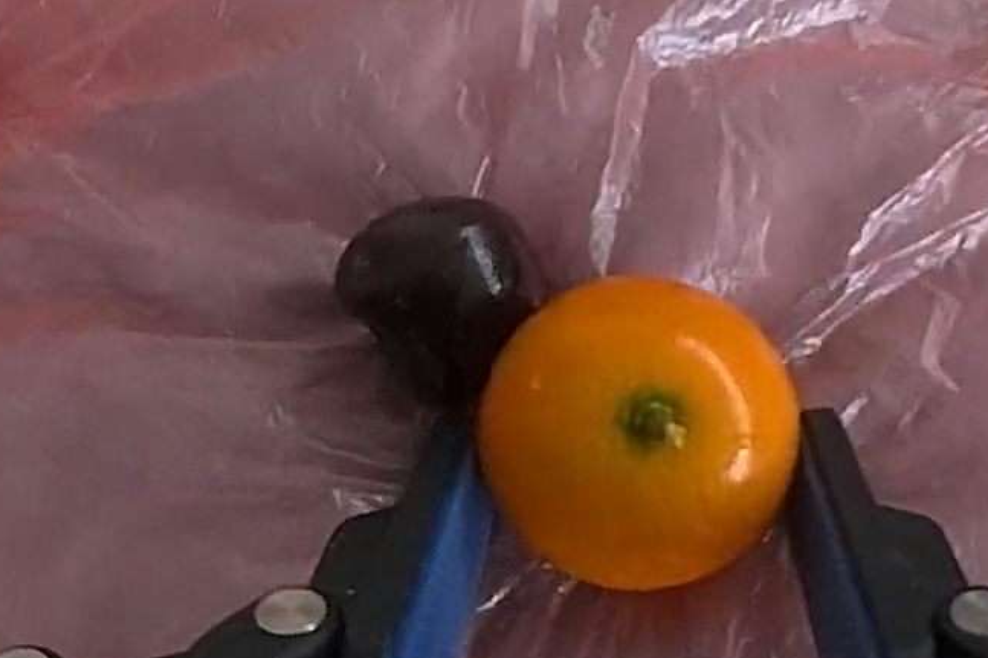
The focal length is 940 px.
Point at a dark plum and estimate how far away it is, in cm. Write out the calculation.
Pixel: (439, 290)
Edge pixels: (380, 346), (519, 234)
Size in the image = √((519 - 380)² + (346 - 234)²) = 179 px
Actual size ≈ 2.4 cm
Distance = focal length · actual size / size in the image = 940 · 2.4 / 179 = 12.6 cm
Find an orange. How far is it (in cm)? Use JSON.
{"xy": [642, 431], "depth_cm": 9.8}
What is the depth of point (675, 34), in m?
0.15
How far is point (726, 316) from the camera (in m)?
0.11
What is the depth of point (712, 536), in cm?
9.8
